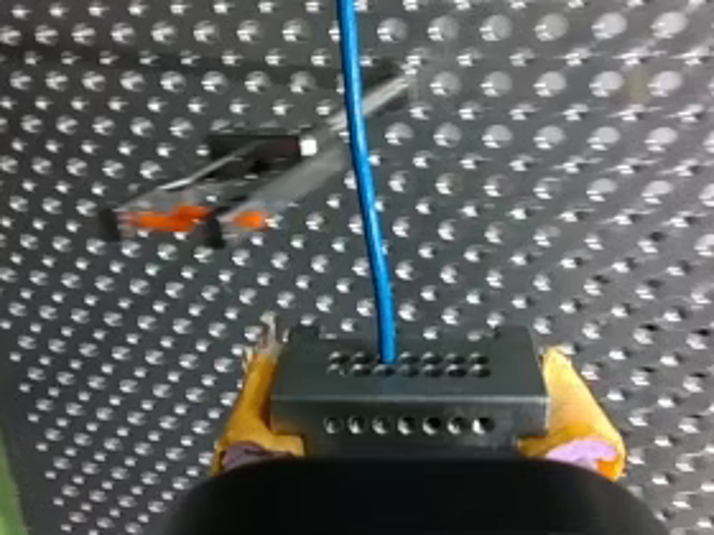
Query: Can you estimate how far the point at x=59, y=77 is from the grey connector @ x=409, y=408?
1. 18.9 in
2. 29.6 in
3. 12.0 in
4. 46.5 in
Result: 3.
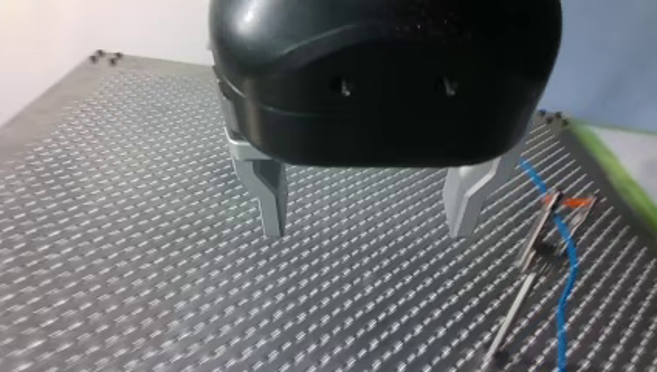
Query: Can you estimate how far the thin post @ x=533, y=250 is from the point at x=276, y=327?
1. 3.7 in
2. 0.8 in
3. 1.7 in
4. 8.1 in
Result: 4.
